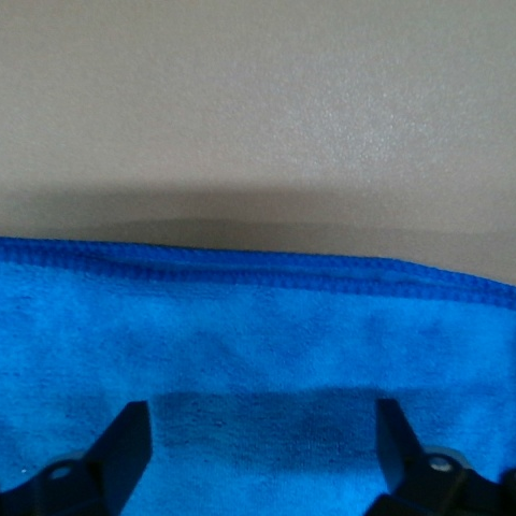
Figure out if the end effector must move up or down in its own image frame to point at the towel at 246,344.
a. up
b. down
a

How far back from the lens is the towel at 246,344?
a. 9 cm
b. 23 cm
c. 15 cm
c

